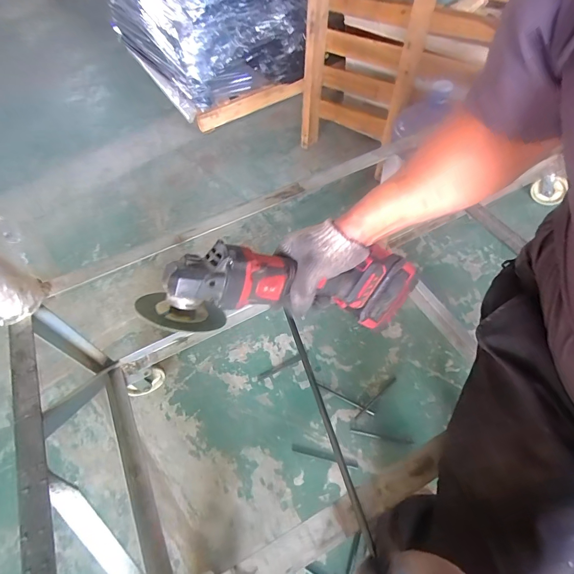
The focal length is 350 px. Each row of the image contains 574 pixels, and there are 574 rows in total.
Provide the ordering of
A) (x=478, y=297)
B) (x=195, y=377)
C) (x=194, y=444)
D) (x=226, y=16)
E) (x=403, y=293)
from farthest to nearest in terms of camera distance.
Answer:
(x=226, y=16) > (x=478, y=297) > (x=195, y=377) > (x=194, y=444) > (x=403, y=293)

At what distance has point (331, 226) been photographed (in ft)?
1.404

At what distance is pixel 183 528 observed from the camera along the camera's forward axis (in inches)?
34.68

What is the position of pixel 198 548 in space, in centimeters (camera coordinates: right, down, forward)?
(-21.7, 64.0, 84.9)

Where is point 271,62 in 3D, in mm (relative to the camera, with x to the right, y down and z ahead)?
(-79, -1145, 1770)

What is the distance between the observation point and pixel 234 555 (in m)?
0.834

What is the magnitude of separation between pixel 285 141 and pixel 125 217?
904 millimetres

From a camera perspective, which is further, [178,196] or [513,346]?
[178,196]

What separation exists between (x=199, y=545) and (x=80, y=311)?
82.9cm

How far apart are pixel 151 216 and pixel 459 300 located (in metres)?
1.275

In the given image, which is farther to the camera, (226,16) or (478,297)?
(226,16)

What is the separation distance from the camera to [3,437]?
3.289ft

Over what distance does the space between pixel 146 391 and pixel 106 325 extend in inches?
11.48

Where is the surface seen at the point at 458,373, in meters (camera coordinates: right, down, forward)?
(0.536, 0.269, 1.085)

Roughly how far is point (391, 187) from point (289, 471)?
0.827 metres

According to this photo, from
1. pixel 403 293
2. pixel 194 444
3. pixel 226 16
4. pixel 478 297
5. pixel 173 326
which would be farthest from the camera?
pixel 226 16

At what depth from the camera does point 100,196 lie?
1.563 m

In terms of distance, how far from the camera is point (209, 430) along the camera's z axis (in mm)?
1026

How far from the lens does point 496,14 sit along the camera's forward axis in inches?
50.35

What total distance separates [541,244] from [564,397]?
0.170 metres

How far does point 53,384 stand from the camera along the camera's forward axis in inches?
43.13

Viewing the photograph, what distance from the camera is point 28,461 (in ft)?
1.599
